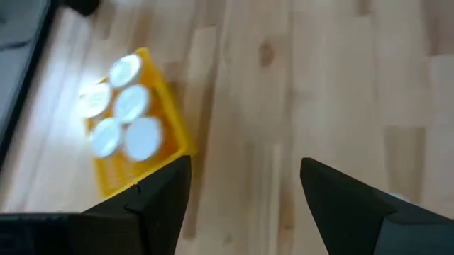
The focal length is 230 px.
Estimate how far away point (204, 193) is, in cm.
26.2
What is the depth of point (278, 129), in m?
0.252
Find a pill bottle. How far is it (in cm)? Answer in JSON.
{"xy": [125, 71], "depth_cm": 26.5}
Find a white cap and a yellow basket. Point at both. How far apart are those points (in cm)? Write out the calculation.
White cap: at (144, 132), depth ≈ 23.0 cm
Yellow basket: at (120, 173), depth ≈ 24.0 cm
Gap across the image ≈ 5.2 cm
Depth gap = 24.0 - 23.0 = 1.0 cm
Straight-line distance = √(gap across the image² + depth gap²) = √(5.2² + 1.0²) = 5.3 cm
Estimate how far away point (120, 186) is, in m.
0.237
